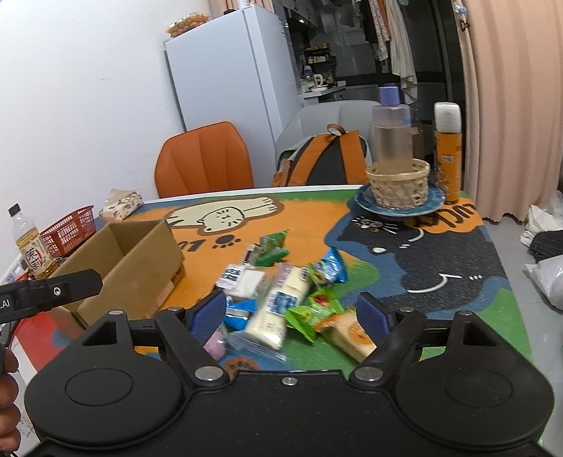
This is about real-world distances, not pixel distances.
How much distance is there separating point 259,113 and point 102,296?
3.666 ft

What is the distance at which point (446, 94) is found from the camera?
245.9cm

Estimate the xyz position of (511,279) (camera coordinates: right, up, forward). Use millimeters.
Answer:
(1187, -265, 1008)

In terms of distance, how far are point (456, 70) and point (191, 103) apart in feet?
8.598

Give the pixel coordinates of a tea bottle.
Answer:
(31,248)

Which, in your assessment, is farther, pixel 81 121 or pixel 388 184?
pixel 81 121

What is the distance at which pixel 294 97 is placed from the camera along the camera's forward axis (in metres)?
1.402

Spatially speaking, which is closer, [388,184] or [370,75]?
[388,184]

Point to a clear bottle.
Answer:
(395, 165)

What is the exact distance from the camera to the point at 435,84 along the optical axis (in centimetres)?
245.0

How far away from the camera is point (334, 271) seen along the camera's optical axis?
320 millimetres

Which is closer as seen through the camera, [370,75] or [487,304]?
[487,304]

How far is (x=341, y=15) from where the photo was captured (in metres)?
2.585

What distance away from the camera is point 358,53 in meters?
2.667

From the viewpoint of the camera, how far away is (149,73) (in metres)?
1.080

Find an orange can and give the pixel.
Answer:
[447, 150]

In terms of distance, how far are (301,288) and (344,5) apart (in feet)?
9.384

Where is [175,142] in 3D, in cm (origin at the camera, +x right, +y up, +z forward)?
(-53.0, 42.7, 123.6)

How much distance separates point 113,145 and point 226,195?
0.681 metres

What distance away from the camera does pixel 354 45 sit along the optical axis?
2.628 metres
